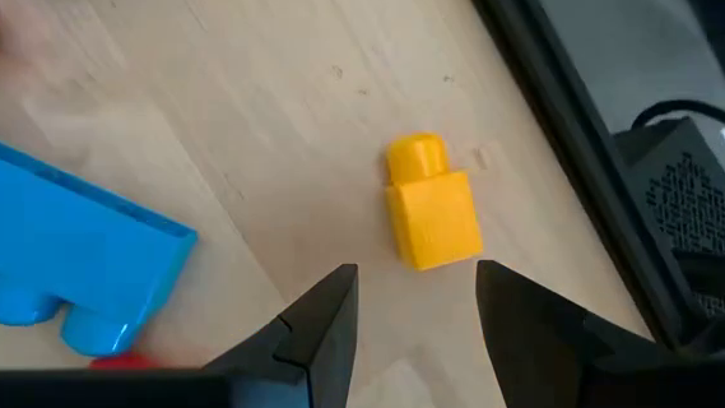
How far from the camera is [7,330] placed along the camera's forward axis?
0.179 metres

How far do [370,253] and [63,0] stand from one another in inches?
6.98

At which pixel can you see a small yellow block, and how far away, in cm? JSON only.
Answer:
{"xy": [432, 213], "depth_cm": 17.9}

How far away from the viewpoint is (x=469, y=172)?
8.42 inches

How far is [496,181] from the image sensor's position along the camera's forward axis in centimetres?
21.6

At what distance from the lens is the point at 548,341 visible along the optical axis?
2.69 inches

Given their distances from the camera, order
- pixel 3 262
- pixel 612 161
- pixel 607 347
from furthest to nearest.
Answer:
pixel 612 161
pixel 3 262
pixel 607 347

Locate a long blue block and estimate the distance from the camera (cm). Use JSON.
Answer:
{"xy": [51, 253], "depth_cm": 15.3}

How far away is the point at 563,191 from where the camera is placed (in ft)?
0.732

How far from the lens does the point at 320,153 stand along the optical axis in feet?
0.660

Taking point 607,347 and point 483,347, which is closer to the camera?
point 607,347

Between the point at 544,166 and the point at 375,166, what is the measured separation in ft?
0.309

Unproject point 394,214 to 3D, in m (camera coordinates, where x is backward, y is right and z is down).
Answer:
(-0.192, 0.015, 0.005)

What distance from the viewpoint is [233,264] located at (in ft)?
0.639

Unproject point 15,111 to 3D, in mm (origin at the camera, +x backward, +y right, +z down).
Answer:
(-179, -149, -40)

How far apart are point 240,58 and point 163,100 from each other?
0.040 metres

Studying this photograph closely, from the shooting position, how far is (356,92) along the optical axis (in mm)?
204

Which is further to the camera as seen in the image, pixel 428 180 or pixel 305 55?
pixel 305 55

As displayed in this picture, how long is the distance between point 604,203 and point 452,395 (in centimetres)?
12.9
